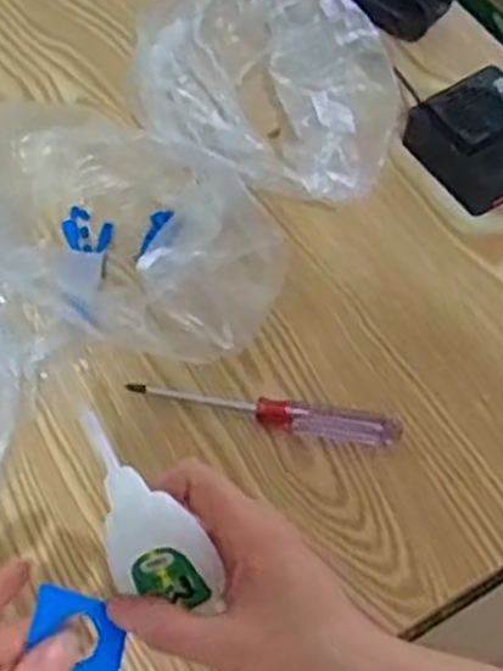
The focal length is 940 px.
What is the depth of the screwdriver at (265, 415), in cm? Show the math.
Opposite edges: (125, 388), (402, 433)
True span across the line of sight ≈ 15.6 cm
Apparent span = √((402 − 125)² + (433 − 388)²) = 281 px
Depth = focal length × true span ÷ apparent span = 940 × 15.6 ÷ 281 = 52.2 cm
